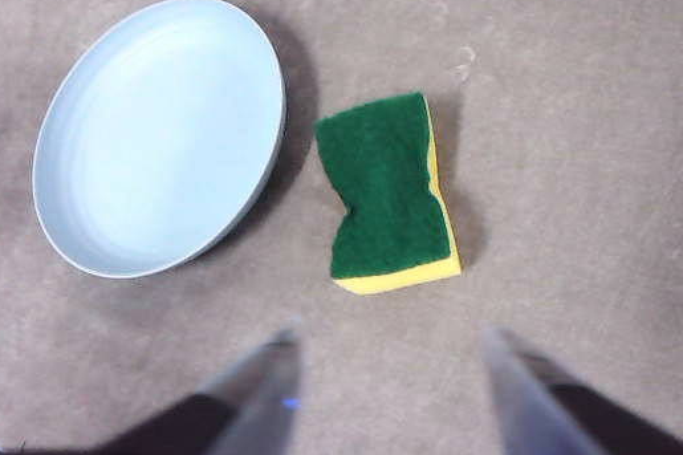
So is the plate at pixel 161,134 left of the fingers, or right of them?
Left
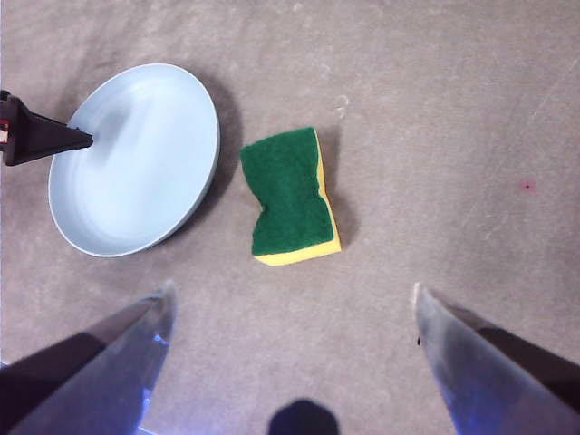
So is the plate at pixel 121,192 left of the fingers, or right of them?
Left
